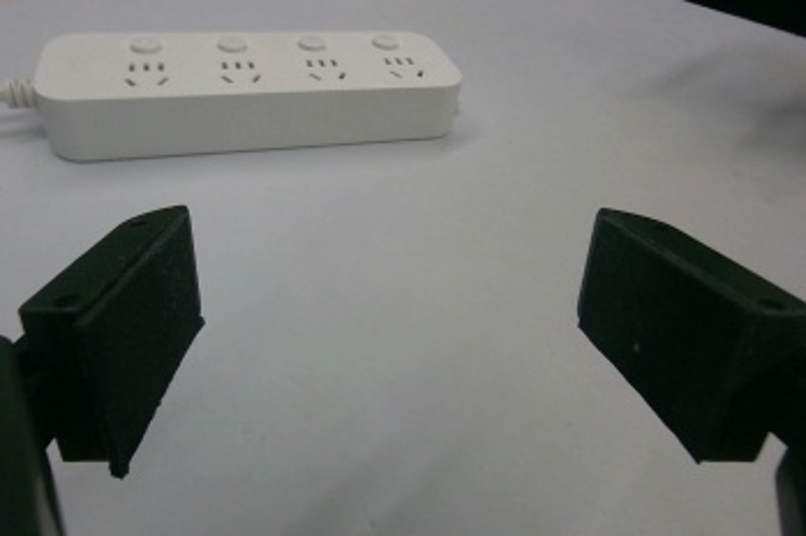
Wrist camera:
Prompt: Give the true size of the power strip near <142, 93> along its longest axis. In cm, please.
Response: It's 19.7 centimetres long.

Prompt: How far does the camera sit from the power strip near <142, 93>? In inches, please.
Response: Close to 8.6 inches.

